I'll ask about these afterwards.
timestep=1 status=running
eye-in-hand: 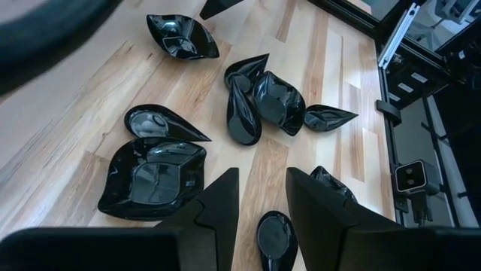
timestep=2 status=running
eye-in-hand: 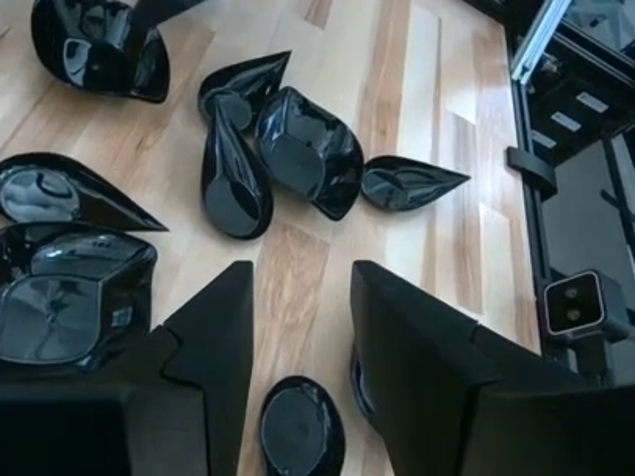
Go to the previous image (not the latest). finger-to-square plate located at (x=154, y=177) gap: 6.0 in
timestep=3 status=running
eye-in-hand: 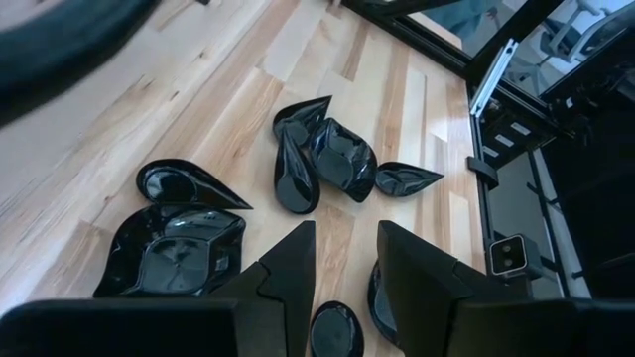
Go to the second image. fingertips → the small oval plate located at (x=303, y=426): 7.3 in
